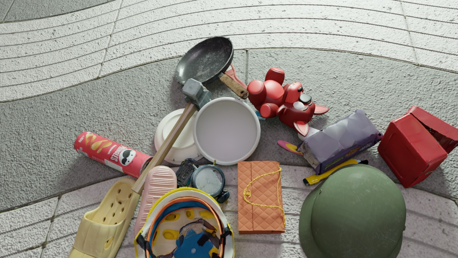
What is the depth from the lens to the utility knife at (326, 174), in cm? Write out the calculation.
Edge pixels: (304, 184), (361, 160)
Actual size parallel to the image plane ≈ 15.3 cm
Size in the image = √((361 - 304)² + (184 - 160)²) = 62 px
Focal length ≈ 330 px
Distance from the camera = focal length · actual size / size in the image = 330 · 15.3 / 62 = 81.4 cm
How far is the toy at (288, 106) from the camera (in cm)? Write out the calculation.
Edge pixels: (250, 82), (308, 132)
Actual size parallel to the image plane ≈ 20.8 cm
Size in the image = √((308 - 250)² + (132 - 82)²) = 77 px
Distance from the camera = focal length · actual size / size in the image = 330 · 20.8 / 77 = 89.1 cm
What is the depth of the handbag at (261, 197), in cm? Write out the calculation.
Edge pixels: (260, 160), (261, 233)
Actual size parallel to the image plane ≈ 17.7 cm
Size in the image = √((261 - 260)² + (233 - 160)²) = 73 px
Distance from the camera = focal length · actual size / size in the image = 330 · 17.7 / 73 = 80.0 cm
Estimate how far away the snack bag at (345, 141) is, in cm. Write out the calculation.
Edge pixels: (306, 160), (372, 123)
Actual size parallel to the image plane ≈ 18.9 cm
Size in the image = √((372 - 306)² + (160 - 123)²) = 76 px
Distance from the camera = focal length · actual size / size in the image = 330 · 18.9 / 76 = 82.1 cm
